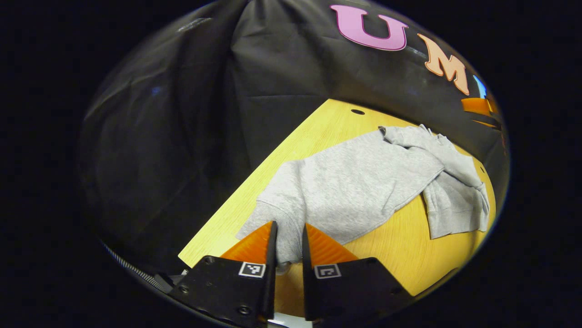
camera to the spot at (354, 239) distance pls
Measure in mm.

124 mm.

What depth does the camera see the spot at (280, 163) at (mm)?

221 mm.

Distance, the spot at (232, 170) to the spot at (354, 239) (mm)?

594 mm.

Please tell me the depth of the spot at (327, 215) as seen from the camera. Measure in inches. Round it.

6 in.

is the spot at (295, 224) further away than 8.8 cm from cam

Yes.

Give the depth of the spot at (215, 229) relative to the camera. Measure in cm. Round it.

13 cm.

